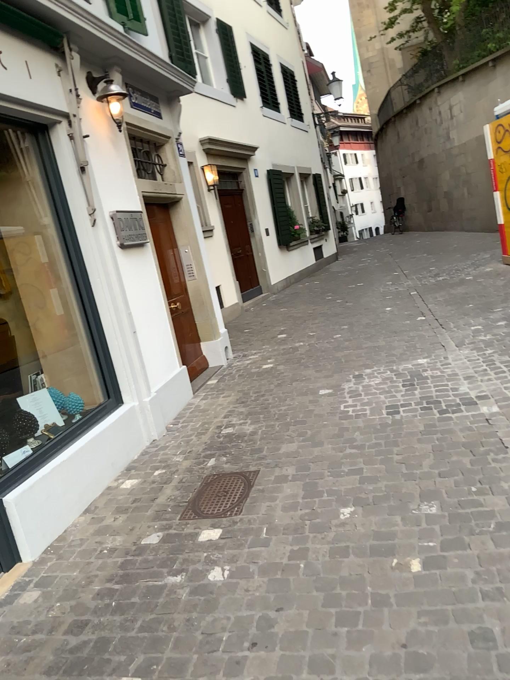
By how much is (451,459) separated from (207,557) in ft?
4.65

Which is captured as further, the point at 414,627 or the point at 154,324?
the point at 154,324

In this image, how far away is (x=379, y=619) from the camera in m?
2.02

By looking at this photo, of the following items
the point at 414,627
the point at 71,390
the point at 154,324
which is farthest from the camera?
the point at 154,324

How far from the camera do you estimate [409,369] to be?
4.77 metres

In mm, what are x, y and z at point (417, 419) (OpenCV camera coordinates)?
(1059, 537, 3719)

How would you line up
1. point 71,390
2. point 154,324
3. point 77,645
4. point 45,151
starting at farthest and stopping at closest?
point 154,324 > point 71,390 > point 45,151 > point 77,645

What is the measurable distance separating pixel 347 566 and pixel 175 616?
727 mm

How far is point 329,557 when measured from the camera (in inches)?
95.6

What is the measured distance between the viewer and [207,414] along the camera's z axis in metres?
4.69

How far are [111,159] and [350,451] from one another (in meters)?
2.87

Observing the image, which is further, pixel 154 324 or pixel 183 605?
pixel 154 324

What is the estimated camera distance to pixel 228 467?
3572 millimetres

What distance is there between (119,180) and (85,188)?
44cm

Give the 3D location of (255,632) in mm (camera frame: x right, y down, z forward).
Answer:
(-4, 1076, 2068)

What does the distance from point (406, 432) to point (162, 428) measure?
194 cm

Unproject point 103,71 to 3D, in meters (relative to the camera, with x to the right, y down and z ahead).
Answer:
(-1.23, -2.16, 4.58)

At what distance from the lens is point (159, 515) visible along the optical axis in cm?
311

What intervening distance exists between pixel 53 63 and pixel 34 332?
1908mm

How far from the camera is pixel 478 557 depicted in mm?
2238

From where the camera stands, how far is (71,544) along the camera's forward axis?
2984mm

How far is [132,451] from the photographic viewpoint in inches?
161

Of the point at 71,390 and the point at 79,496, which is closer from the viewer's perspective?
the point at 79,496
